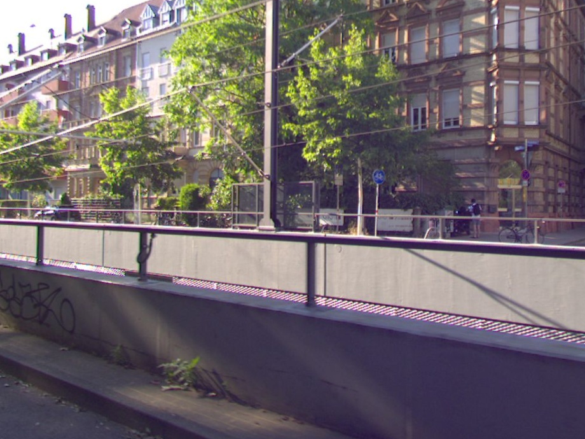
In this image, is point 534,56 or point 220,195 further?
point 220,195

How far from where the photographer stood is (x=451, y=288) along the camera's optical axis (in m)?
12.2

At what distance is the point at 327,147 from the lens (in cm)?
2557

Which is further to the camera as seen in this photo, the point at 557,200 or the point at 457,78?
the point at 557,200

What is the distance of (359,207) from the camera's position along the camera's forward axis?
2629 centimetres

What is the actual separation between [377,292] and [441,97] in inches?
904

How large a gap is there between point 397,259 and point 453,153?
21676 mm

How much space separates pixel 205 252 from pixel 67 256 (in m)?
8.08

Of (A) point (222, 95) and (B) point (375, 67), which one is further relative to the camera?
(A) point (222, 95)

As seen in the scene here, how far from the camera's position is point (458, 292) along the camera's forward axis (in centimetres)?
1202

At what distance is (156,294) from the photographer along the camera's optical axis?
63.6 feet

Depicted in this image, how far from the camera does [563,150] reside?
39008mm

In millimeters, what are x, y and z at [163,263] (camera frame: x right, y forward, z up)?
(-3756, 19048, -1254)

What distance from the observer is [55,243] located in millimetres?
23944

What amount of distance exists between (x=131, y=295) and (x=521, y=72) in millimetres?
21853

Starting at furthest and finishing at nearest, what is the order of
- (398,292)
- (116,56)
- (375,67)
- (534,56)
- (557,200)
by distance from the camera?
(116,56) > (557,200) > (534,56) > (375,67) > (398,292)

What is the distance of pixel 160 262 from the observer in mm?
19215

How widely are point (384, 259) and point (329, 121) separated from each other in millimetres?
12425

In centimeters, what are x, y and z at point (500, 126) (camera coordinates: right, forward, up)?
(1039, 3093, 450)

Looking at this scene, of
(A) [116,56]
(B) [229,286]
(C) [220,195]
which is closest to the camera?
(B) [229,286]

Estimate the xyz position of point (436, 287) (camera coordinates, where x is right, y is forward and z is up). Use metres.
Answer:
(2.84, 12.41, -1.31)

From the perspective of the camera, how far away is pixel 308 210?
15.3m

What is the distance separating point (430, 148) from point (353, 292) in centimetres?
2172
